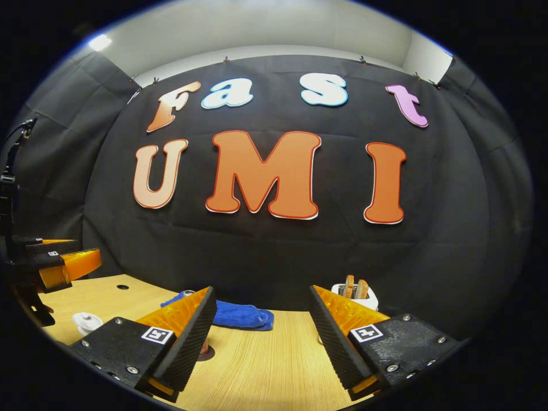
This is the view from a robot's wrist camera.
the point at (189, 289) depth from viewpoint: 57.1 centimeters
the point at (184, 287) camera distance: 57.3 centimeters
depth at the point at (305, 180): 55.4 centimeters
